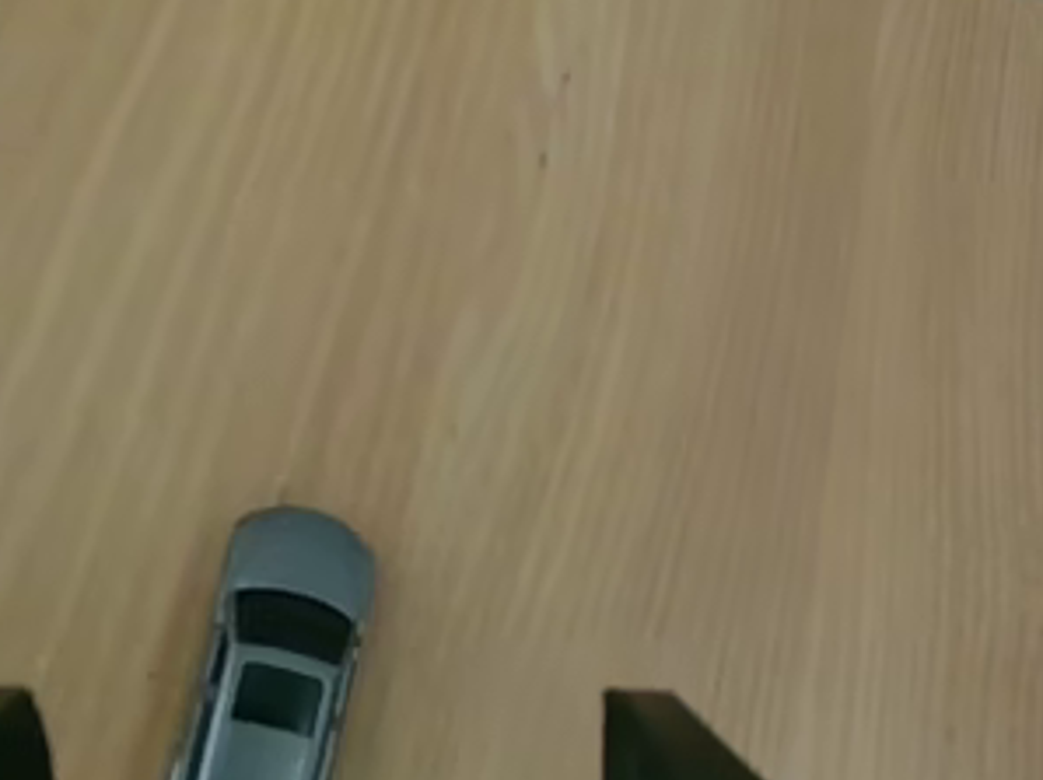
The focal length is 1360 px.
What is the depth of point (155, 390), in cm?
25.8
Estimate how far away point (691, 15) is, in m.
0.319
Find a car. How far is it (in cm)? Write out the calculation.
Location: (250, 764)
Edge pixels: (198, 691), (341, 727)
Size in pixels = sqrt((341 - 198)**2 + (727 - 691)**2) = 147 px
Physical size ~ 2.4 cm
Depth = focal length * physical size / size in pixels = 1360 * 2.4 / 147 = 22.2 cm
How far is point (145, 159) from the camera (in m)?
0.274
